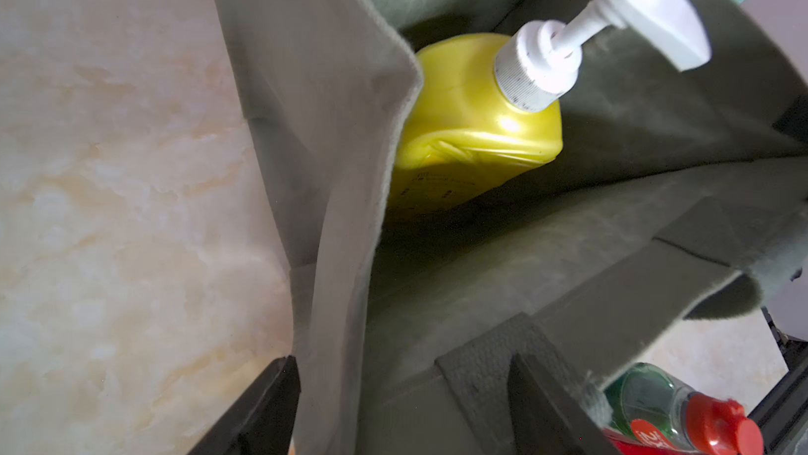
Operator: If a curtain were drawn across the photo starting from the left edge, would the white pump be hidden before the centre is?
Robot: No
Operator: Suppose the image is cut in two down the middle and only the left piece is saved. Is the white pump in the saved piece?
Robot: No
Operator: Someone who gets it wrong says the big yellow bottle seen at (483, 122) is on which side of the gripper in the camera view, left or right?
Robot: Left
Operator: Suppose the big yellow bottle seen at (483, 122) and the white pump were shifted, keeping their distances from the camera, so it looked straight through both. Which would be in front, the big yellow bottle seen at (483, 122) or the white pump?
Robot: The white pump
Operator: From the camera's view, which side of the big yellow bottle seen at (483, 122), right or left, is farther from the gripper?
Robot: Right
